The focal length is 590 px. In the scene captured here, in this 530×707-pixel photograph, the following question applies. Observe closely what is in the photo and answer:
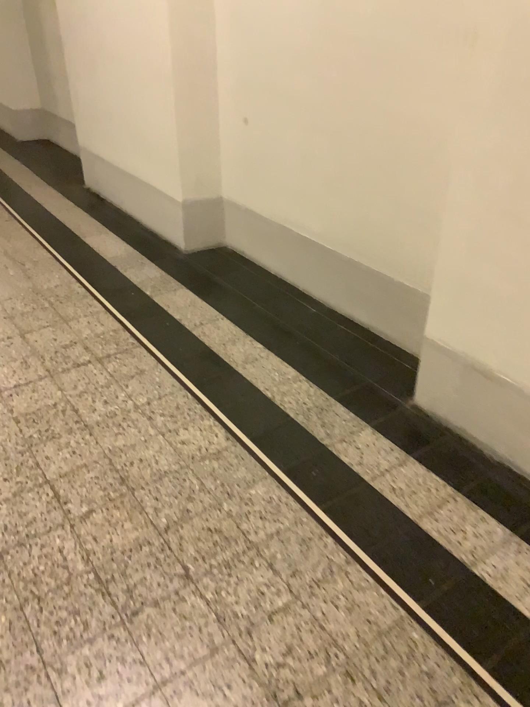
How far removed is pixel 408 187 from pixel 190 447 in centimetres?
129

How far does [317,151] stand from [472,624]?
200 centimetres

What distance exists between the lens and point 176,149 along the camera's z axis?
321 cm

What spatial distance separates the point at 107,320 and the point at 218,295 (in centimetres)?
58

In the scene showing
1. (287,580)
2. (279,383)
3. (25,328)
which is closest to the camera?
(287,580)

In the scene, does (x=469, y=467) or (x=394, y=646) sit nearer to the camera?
(x=394, y=646)

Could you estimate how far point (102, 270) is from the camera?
10.9 feet

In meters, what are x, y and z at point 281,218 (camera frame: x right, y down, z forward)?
(0.09, -0.67, 3.09)

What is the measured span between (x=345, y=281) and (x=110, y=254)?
1.52 m

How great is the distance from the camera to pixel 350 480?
75.1 inches

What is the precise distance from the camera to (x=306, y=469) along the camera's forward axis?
1953mm

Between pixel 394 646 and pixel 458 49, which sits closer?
pixel 394 646

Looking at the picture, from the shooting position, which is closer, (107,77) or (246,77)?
(246,77)

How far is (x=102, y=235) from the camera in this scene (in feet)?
12.5

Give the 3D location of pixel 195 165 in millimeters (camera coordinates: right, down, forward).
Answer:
(-379, -1004, 3281)

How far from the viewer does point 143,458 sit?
6.60 ft

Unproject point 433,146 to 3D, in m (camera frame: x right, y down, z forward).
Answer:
(0.61, -0.72, 2.13)

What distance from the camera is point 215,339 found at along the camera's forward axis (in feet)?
8.77

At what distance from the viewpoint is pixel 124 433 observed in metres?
2.12

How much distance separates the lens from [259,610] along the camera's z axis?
1.51 meters

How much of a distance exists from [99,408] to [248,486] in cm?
71

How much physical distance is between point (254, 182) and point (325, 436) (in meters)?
1.67

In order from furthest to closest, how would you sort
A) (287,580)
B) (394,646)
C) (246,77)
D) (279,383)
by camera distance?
(246,77) > (279,383) > (287,580) > (394,646)
